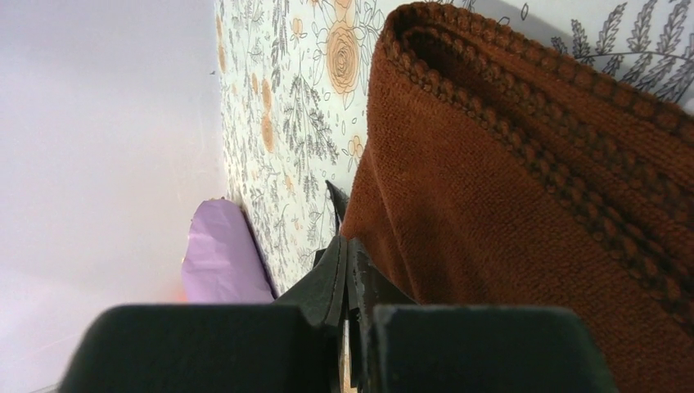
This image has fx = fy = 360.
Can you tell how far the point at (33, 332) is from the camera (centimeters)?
75.7 centimeters
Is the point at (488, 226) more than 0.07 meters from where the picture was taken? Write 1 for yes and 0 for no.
1
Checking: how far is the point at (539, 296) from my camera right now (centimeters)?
9.6 centimeters
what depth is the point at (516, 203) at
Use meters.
0.096 meters
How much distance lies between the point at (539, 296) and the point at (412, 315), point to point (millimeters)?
79 millimeters
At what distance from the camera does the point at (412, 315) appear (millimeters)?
33 millimeters
